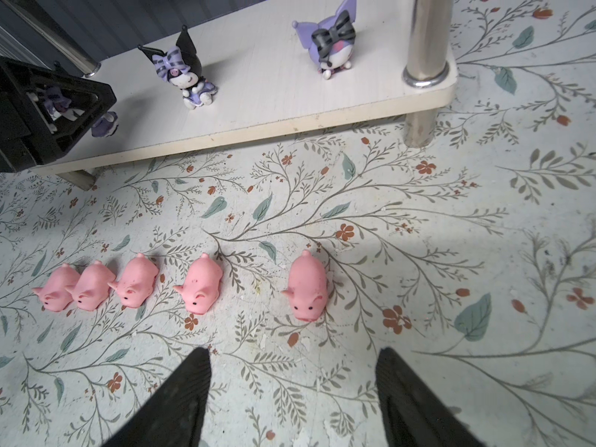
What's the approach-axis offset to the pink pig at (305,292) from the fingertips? ~82 mm.
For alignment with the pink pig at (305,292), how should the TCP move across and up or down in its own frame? Right 10 mm, then down 43 mm.
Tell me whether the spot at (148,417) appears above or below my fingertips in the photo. Below.
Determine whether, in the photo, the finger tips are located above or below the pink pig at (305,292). Below.
